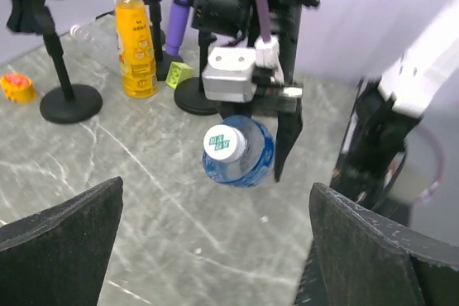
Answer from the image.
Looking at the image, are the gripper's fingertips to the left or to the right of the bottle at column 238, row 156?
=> left
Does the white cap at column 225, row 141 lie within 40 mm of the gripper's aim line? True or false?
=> false
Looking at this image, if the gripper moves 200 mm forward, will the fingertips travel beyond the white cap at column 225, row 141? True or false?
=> true
